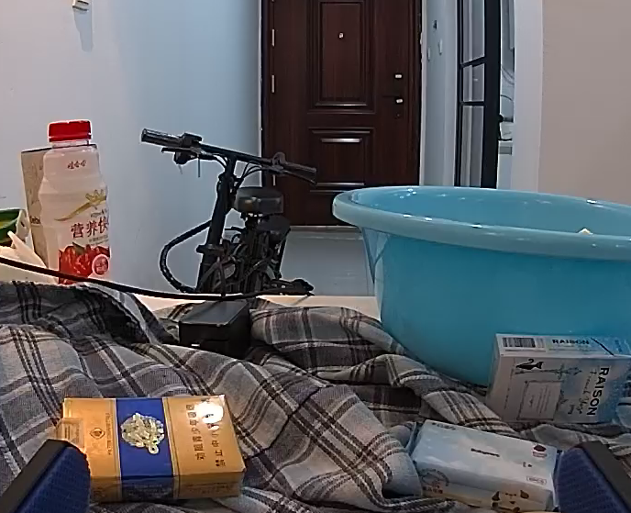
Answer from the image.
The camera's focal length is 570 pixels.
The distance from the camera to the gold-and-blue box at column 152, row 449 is 242 millimetres.
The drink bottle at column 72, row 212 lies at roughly 465 millimetres from the camera.
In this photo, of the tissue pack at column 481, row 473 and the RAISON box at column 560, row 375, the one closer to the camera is the tissue pack.
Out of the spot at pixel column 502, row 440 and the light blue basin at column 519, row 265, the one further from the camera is the light blue basin at column 519, row 265.
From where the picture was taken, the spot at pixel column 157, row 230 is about 1971 millimetres away.
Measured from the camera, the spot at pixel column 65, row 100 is 1273 millimetres away.
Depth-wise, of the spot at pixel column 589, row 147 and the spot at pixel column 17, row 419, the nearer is the spot at pixel column 17, row 419.
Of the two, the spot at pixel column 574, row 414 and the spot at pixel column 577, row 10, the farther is the spot at pixel column 577, row 10.
